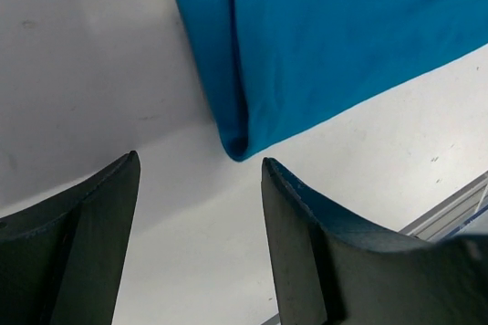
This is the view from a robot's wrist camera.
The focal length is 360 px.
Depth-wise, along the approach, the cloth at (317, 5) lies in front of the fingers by 6.4 centimetres.
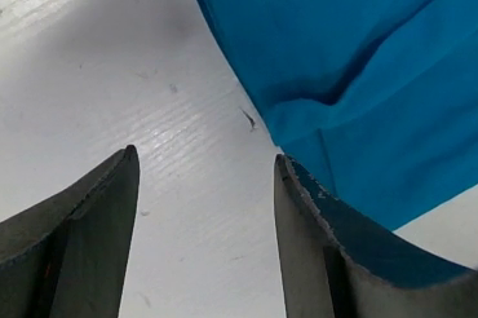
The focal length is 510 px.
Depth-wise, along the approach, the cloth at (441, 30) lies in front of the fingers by 9.0 centimetres.
